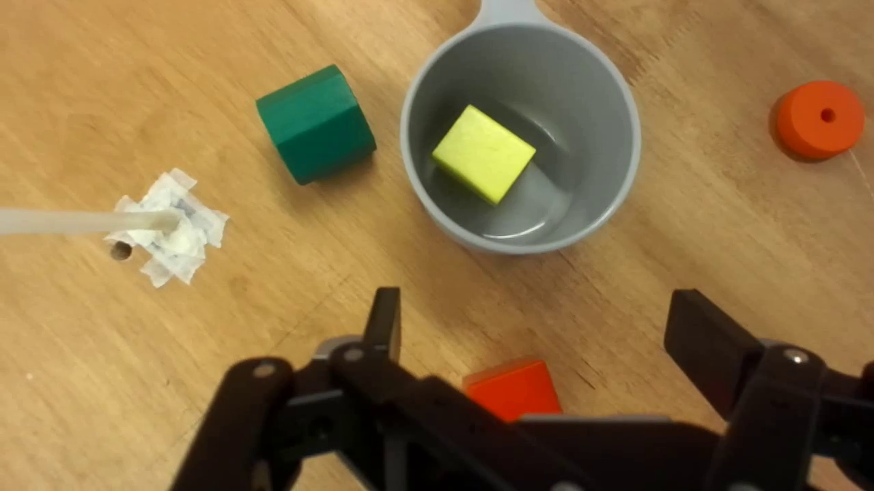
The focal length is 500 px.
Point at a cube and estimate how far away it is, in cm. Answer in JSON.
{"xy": [515, 391], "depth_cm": 19.1}
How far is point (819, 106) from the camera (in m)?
0.234
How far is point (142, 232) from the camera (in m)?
0.225
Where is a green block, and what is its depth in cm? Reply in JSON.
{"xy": [317, 124], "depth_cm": 19.6}
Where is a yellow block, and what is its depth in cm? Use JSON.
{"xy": [483, 153], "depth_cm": 20.2}
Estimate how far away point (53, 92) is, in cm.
23.3
